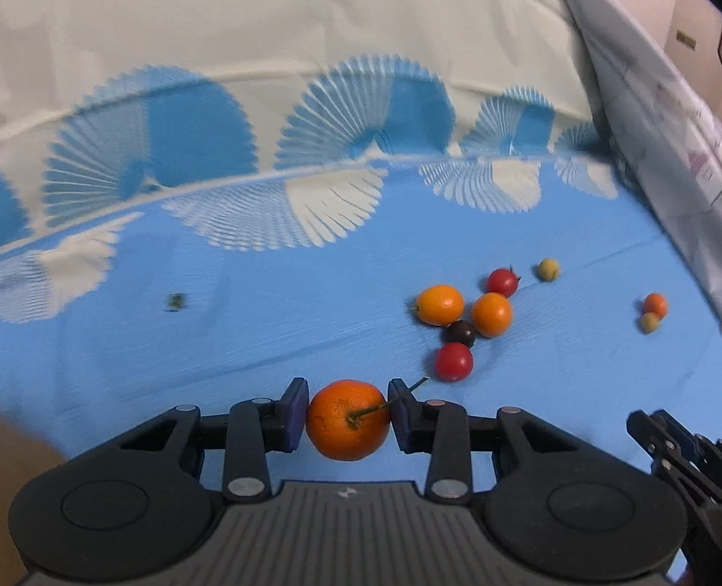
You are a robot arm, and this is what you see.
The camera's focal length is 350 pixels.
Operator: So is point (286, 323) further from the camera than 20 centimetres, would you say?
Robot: yes
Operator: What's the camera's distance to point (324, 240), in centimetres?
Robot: 34.5
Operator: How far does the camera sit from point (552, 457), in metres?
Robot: 0.064
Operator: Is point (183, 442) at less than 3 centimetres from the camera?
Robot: no
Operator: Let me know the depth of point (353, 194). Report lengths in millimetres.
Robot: 398
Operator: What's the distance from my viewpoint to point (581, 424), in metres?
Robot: 0.246
